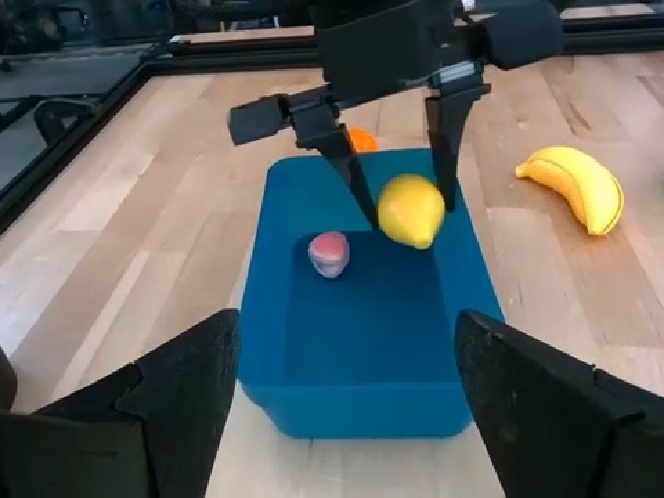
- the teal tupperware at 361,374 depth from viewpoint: 26 cm.
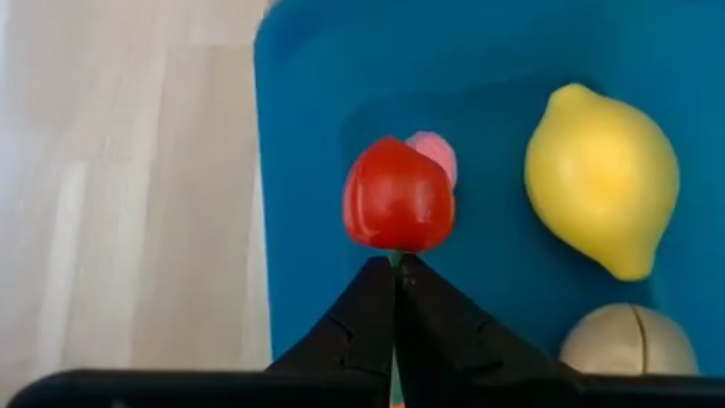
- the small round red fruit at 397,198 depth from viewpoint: 10 cm.
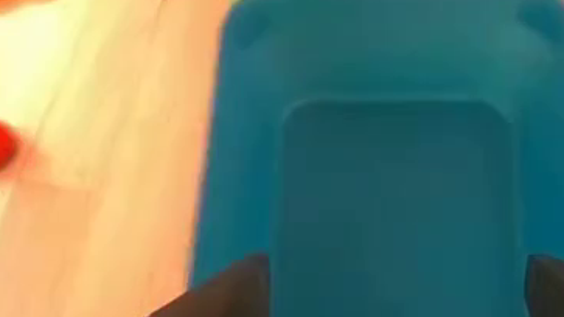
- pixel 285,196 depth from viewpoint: 23 cm.
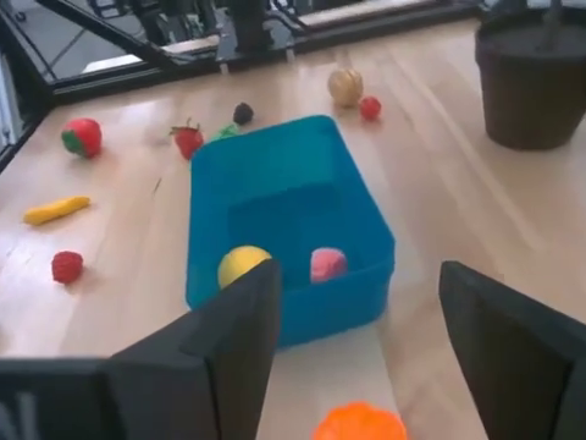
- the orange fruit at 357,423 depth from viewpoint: 20 cm.
